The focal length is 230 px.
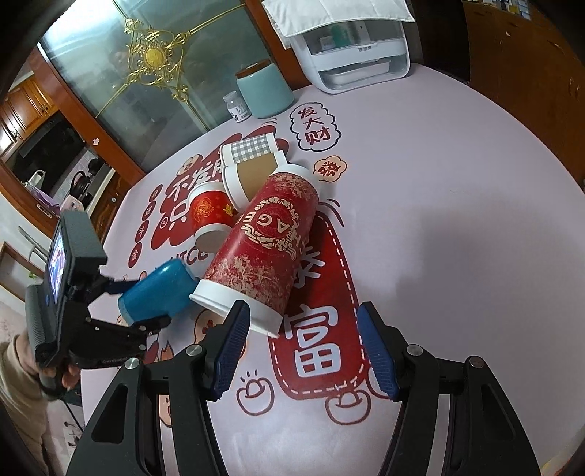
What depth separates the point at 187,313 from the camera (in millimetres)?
271

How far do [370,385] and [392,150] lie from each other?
301 mm

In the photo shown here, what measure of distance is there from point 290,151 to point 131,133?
66.3cm

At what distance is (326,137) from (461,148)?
228 millimetres

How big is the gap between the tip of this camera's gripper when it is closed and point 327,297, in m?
0.09

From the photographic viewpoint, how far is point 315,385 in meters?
0.18

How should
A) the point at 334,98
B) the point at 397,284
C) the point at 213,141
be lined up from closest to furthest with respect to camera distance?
the point at 397,284 → the point at 334,98 → the point at 213,141

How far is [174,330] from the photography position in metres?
0.27

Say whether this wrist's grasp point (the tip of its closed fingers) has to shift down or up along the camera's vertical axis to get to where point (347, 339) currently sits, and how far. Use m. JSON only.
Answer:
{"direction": "down", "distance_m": 0.044}

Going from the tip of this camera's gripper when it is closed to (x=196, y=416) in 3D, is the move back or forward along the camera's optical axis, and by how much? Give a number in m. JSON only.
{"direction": "back", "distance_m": 0.086}

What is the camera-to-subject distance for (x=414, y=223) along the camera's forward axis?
22.3 centimetres

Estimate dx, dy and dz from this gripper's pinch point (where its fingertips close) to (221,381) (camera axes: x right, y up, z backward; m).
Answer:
(-0.030, -0.010, 0.062)

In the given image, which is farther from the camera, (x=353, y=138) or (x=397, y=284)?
(x=353, y=138)

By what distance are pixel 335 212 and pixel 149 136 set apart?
0.76 m

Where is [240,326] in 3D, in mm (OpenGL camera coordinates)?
(-30, -36, -101)

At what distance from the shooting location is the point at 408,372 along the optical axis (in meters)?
0.07

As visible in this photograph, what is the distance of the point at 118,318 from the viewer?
33.1 centimetres

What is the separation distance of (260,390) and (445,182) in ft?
1.05

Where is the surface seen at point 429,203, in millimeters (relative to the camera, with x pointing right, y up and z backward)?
(148, 55, -227)

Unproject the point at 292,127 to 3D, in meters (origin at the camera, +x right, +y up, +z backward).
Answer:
(-0.020, 0.252, -0.408)

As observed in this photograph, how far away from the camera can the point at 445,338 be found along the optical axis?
0.523 ft

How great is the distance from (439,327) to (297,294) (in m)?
0.15

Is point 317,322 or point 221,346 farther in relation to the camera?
point 317,322

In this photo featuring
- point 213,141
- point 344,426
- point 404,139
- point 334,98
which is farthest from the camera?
point 213,141

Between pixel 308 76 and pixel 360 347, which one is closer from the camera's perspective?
pixel 360 347

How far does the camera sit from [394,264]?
21.0 cm

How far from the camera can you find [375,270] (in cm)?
21.5
